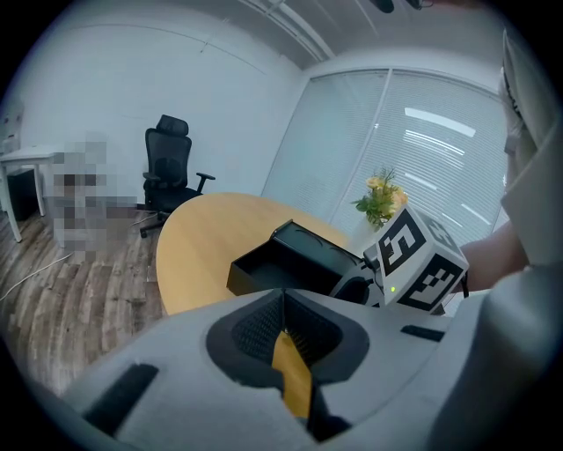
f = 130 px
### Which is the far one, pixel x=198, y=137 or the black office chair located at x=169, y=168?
It's pixel x=198, y=137.

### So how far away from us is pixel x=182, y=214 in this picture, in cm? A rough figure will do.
That's 31cm.

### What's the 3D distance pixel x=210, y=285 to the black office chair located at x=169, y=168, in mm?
Just about 1510mm.

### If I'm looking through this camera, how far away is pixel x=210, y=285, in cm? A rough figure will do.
Roughly 18cm from the viewpoint.

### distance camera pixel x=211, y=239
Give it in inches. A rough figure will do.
Pixel x=211, y=239 sits about 11in away.

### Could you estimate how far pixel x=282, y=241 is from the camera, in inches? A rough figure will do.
I'd estimate 10in.

